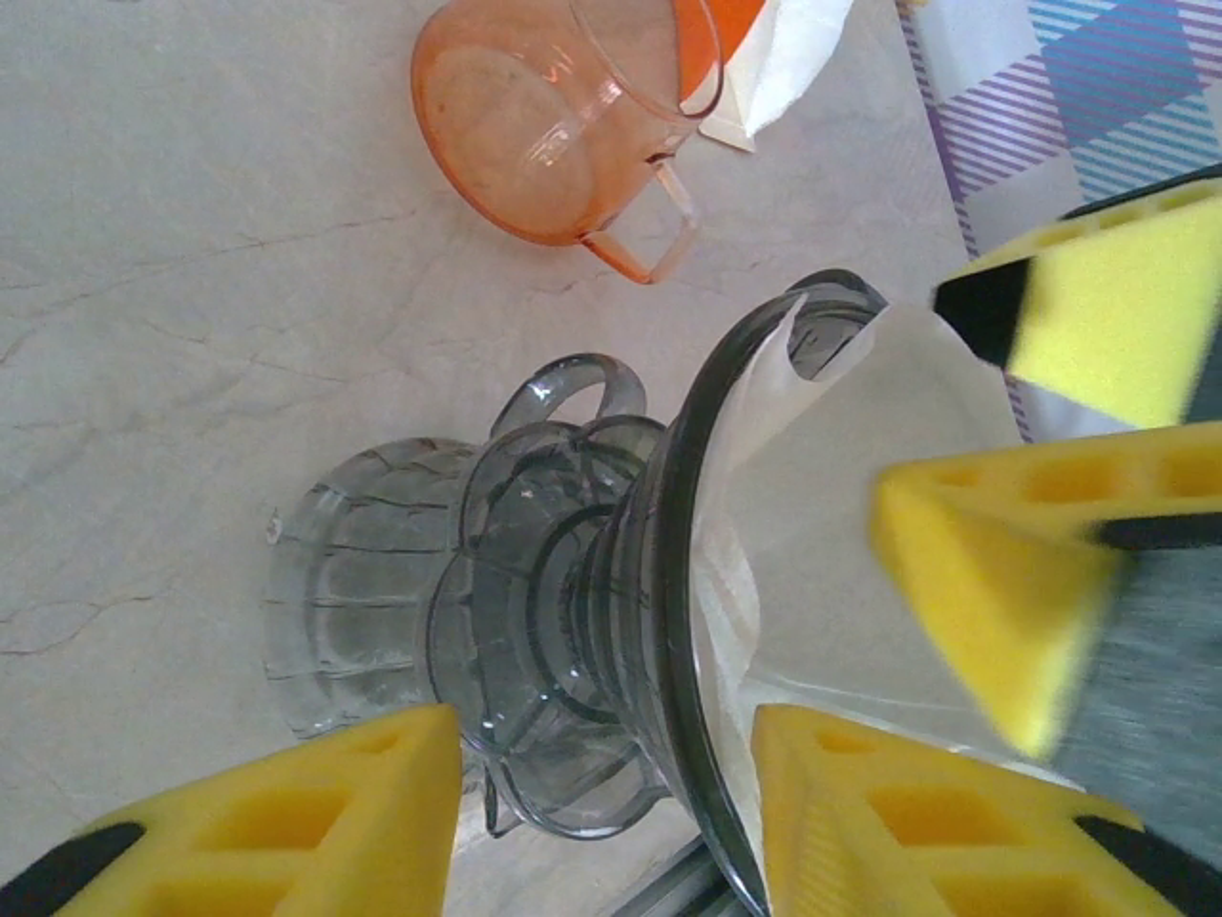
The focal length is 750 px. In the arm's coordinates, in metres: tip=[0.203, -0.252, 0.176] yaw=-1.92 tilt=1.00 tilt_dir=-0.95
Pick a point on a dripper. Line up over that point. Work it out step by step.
Dripper: pixel (554, 610)
Going straight down, the gripper lands at: (227, 721)
Error right in the picture ≈ 0.035 m
Error up in the picture ≈ 0.024 m
Picture right, in the arm's axes = (cos(yaw), sin(yaw)) = (cos(-1.92), sin(-1.92)) = (-0.342, -0.940)
Picture up, in the arm's axes = (-sin(yaw), cos(yaw)) = (0.940, -0.342)
Move = error right * picture right + error up * picture up = 0.035 * (-0.342, -0.940) + 0.024 * (0.940, -0.342) = (0.011, -0.041) m
Target = tip + move = (0.203, -0.252) + (0.011, -0.041) = (0.214, -0.293) m
Distance to move = sqrt(0.011^2 + (-0.041)^2) = 0.042 m
Lined up already (within 0.02 m)? 0.042 >= 0.02, so no
